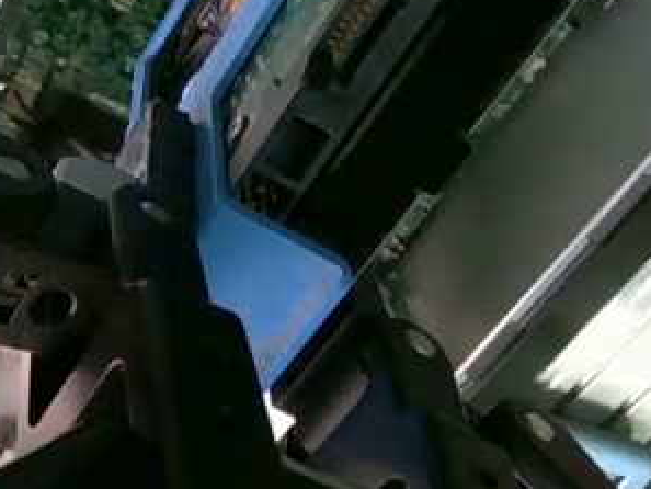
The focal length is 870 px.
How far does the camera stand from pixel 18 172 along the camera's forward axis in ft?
0.349

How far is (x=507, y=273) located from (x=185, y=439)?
0.325 meters

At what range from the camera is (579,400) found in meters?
0.622

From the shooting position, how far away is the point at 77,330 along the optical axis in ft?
0.357

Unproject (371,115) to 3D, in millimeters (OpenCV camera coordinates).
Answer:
(7, -20, 139)

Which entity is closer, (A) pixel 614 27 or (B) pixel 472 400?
(B) pixel 472 400

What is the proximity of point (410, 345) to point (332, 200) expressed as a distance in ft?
0.089

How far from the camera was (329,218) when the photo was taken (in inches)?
5.72

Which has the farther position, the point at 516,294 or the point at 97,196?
the point at 516,294

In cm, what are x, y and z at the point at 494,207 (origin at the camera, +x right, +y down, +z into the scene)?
(8.1, -1.8, 44.6)

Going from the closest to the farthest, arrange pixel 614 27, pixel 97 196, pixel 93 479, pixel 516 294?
pixel 93 479 < pixel 97 196 < pixel 516 294 < pixel 614 27

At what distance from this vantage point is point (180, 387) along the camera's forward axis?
85mm

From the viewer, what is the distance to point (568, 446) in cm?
12.9

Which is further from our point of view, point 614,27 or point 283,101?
point 614,27

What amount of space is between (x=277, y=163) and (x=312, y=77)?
1.5cm

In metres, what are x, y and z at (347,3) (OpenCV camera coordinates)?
(0.003, -0.036, 0.134)

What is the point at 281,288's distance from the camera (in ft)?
0.448

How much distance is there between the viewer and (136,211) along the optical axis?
11.5 centimetres

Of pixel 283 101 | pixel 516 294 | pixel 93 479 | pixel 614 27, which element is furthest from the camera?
pixel 614 27

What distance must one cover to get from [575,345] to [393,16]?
19.67 inches

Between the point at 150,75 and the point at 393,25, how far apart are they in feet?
0.339

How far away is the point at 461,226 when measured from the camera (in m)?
0.471

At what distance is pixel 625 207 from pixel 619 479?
0.341m
